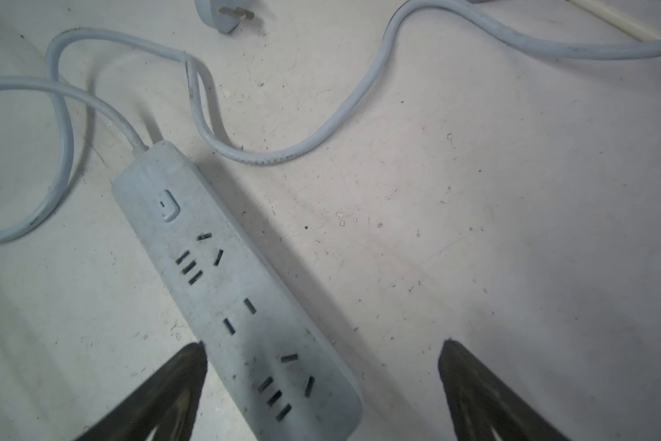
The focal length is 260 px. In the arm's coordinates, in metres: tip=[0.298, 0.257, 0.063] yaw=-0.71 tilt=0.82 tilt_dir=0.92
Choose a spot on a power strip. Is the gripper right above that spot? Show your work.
Power strip: pixel (290, 382)
Where the gripper would land: (324, 349)
Error right in the picture ≈ -0.014 m
Error up in the picture ≈ -0.012 m
Picture right, in the arm's axes = (cos(yaw), sin(yaw)) = (cos(-0.71), sin(-0.71)) = (0.758, -0.652)
Picture up, in the arm's axes = (-sin(yaw), cos(yaw)) = (0.652, 0.758)
Move = error right · picture right + error up · picture up = -0.014 · (0.758, -0.652) + (-0.012) · (0.652, 0.758) = (-0.018, 0.000) m
Target = tip + move = (0.298, 0.257) + (-0.018, 0.000) = (0.280, 0.257) m
Distance to move = √((-0.018)² + 0.000²) = 0.018 m
Lined up (within 0.02 m)? 0.018 < 0.02, so yes
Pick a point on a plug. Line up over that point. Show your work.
Plug: pixel (216, 11)
Where the gripper would land: (324, 349)
Error right in the picture ≈ -0.080 m
Error up in the picture ≈ 0.212 m
Picture right, in the arm's axes = (cos(yaw), sin(yaw)) = (cos(-0.71), sin(-0.71)) = (0.758, -0.652)
Picture up, in the arm's axes = (-sin(yaw), cos(yaw)) = (0.652, 0.758)
Move = error right · picture right + error up · picture up = -0.080 · (0.758, -0.652) + 0.212 · (0.652, 0.758) = (0.078, 0.213) m
Target = tip + move = (0.298, 0.257) + (0.078, 0.213) = (0.376, 0.470) m
Distance to move = √(0.078² + 0.213²) = 0.227 m
Lined up before the move (within 0.02 m)? 0.227 ≥ 0.02, so no
